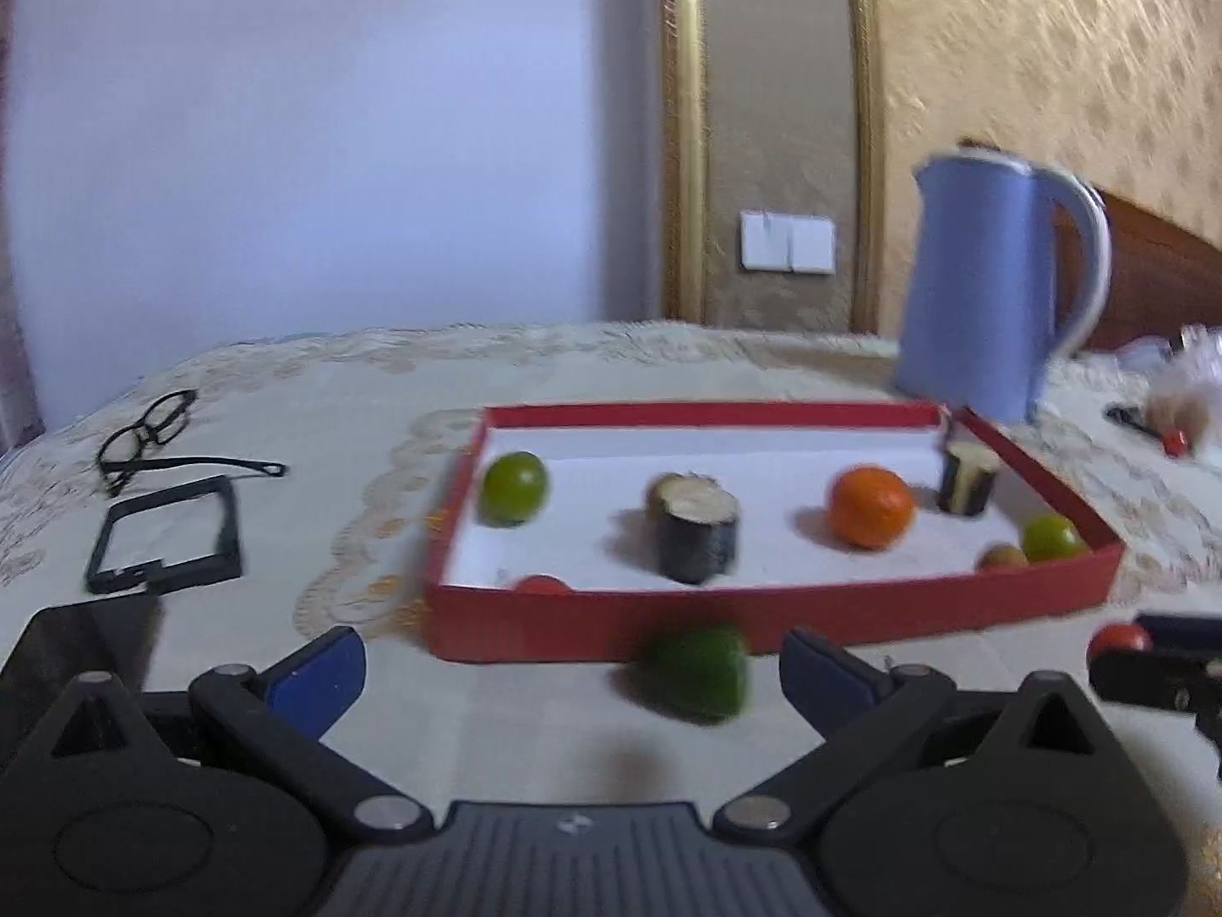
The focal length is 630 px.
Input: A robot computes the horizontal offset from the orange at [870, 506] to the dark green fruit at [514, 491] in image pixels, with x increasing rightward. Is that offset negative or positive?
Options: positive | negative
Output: negative
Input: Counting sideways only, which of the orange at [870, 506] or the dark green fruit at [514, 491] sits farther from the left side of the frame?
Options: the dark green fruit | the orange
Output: the orange
